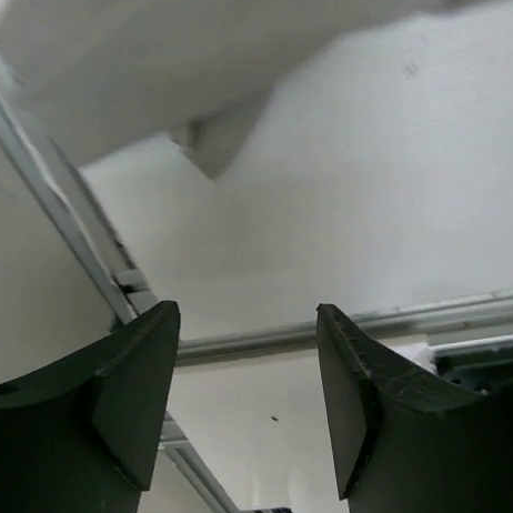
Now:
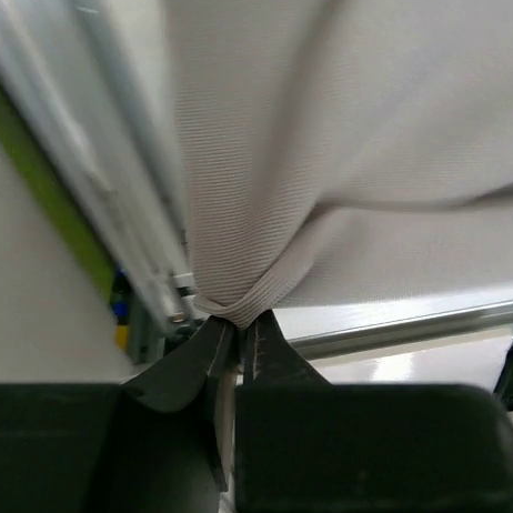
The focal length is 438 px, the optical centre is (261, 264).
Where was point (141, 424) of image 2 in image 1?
on the gripper
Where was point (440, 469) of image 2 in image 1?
on the gripper
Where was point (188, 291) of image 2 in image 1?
[132, 289]
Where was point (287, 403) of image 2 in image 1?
on the gripper
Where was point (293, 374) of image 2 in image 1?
on the gripper
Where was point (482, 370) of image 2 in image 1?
hidden
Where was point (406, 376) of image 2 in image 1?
hidden
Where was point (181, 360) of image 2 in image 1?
on the gripper
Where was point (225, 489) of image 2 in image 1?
on the gripper
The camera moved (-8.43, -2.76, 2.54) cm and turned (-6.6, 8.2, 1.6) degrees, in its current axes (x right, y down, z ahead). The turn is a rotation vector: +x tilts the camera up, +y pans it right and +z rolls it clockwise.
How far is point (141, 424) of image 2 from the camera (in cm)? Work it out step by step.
In image 1: it moves with the camera, so can't triangulate
Depth ≈ 4.0 cm
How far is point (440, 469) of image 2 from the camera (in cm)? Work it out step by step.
In image 1: it moves with the camera, so can't triangulate
Depth ≈ 3.0 cm
